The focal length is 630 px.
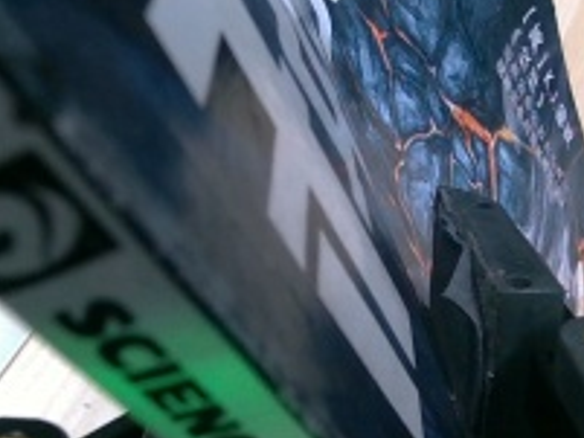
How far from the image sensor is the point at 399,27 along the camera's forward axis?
0.135 meters

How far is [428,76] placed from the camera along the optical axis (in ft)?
0.468

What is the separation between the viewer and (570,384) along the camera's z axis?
0.215ft

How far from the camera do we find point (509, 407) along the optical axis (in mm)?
79

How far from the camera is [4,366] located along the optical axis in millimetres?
252

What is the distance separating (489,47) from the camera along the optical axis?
16.5cm

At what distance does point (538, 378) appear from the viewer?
0.248ft

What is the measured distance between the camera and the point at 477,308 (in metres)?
0.080

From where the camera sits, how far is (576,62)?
0.350m

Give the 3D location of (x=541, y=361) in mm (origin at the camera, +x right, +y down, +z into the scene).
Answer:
(30, 17, 75)
